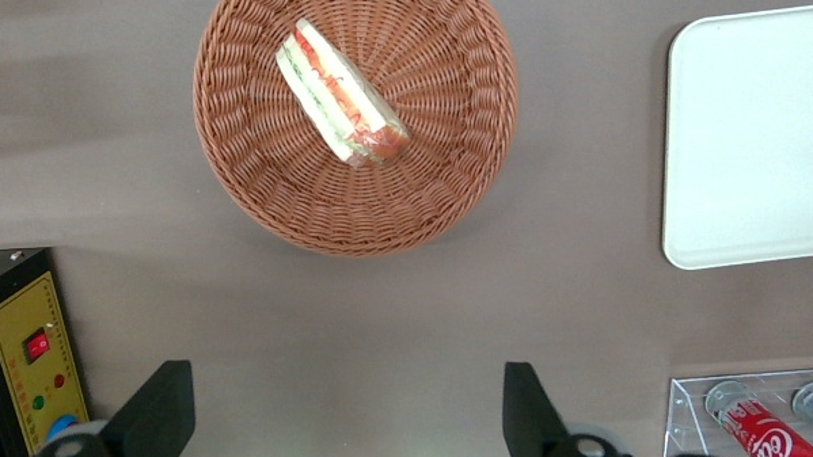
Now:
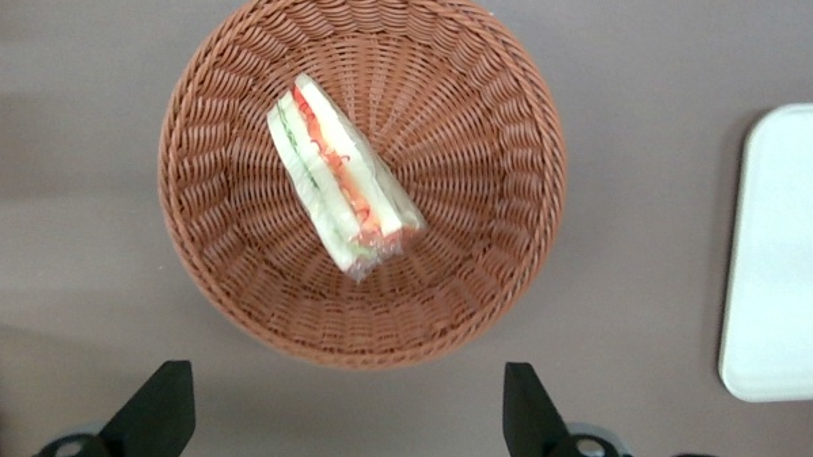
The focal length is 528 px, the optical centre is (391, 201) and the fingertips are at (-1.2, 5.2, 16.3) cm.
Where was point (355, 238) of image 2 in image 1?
[350, 136]
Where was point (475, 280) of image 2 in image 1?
[453, 179]
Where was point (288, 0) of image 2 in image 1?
out of view
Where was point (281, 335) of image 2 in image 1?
[300, 232]
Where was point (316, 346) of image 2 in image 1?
[329, 240]
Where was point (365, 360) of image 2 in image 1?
[369, 248]
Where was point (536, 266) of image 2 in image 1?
[499, 162]
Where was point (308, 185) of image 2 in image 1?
[312, 102]
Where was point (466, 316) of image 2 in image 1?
[446, 207]
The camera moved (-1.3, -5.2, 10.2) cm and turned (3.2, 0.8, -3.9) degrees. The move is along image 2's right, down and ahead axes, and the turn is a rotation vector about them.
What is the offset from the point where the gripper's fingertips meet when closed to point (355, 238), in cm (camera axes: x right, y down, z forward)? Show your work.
Same point in image 1: (350, 136)
Lens distortion: small
With the camera's turn undone = (350, 136) rotated by (-3.2, -0.8, 3.9) degrees = (346, 163)
Disparity in y = 163 - 238 = -75 px
Pixels from centre = 163 - 201 = -38 px
Depth = (focal length · move down - pixels from centre · move ahead) / disparity = (528 · (-5.2) - (-38) · 10.2) / (-75) = (-2745.6 - (-387.6)) / (-75) = -2358 / (-75) = 31.4 cm
Right of the camera = (x - centre x) · depth / focal length = (355 - 391) · 31.4 / 528 = -2.1 cm
Down from the camera = (y - centre y) · depth / focal length = (238 - 201) · 31.4 / 528 = 2.2 cm
From the fingertips = (right, down, depth) - fingertips = (-2.1, 2.2, 31.4) - (-1.2, 5.2, 16.3) = (-0.9, -3.0, 15.1) cm
Would the fingertips close on that exact spot? no
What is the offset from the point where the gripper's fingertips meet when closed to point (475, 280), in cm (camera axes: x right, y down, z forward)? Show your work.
Same point in image 1: (453, 179)
Lens distortion: small
With the camera's turn undone = (453, 179) rotated by (-3.2, -0.8, 3.9) degrees = (446, 212)
Disparity in y = 212 - 280 = -68 px
Pixels from centre = 212 - 201 = 11 px
Depth = (focal length · move down - pixels from centre · move ahead) / disparity = (528 · (-5.2) - 11 · 10.2) / (-68) = (-2745.6 - 112.2) / (-68) = -2857.8 / (-68) = 42.0 cm
Right of the camera = (x - centre x) · depth / focal length = (475 - 391) · 42.0 / 528 = 6.7 cm
Down from the camera = (y - centre y) · depth / focal length = (280 - 201) · 42.0 / 528 = 6.3 cm
From the fingertips = (right, down, depth) - fingertips = (6.7, 6.3, 42.0) - (-1.2, 5.2, 16.3) = (7.9, 1.1, 25.7) cm
Would the fingertips close on that exact spot? no
